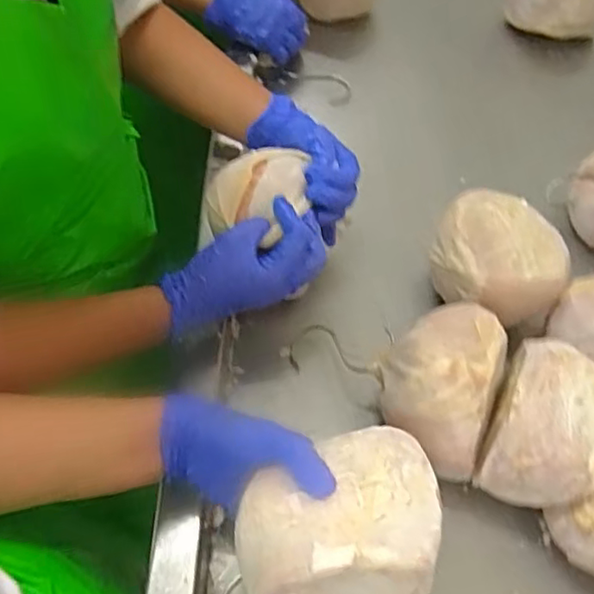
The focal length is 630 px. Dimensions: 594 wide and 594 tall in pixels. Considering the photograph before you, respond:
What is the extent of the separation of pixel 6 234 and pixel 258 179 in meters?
0.21

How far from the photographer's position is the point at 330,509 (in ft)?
1.31

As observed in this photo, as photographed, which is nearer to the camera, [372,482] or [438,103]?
[372,482]

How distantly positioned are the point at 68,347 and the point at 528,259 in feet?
1.31

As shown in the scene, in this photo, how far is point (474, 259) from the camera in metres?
0.58

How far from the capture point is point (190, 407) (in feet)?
1.46

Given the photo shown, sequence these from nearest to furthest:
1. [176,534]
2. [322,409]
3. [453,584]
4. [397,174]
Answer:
1. [176,534]
2. [453,584]
3. [322,409]
4. [397,174]

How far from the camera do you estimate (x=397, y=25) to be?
0.88 m

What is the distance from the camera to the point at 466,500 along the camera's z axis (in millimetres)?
556

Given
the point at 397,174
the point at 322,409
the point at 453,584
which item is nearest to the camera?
the point at 453,584

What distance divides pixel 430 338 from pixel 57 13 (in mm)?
360

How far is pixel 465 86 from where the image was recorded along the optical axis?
88.9cm

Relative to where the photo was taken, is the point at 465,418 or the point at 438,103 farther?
the point at 438,103

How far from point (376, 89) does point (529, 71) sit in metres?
0.24

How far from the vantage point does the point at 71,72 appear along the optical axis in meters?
0.44

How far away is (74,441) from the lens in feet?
1.31

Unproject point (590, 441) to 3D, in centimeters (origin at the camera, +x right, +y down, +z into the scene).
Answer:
(21.9, 10.7, 47.3)

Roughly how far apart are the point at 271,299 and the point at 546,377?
22.5 centimetres

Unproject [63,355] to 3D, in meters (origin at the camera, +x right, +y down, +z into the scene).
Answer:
(-0.172, 0.043, 0.467)

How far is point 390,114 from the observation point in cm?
84.1

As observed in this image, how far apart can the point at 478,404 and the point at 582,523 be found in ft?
0.38

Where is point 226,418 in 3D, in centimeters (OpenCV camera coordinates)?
(-4.9, 8.4, 44.2)

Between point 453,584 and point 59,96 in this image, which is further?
point 453,584
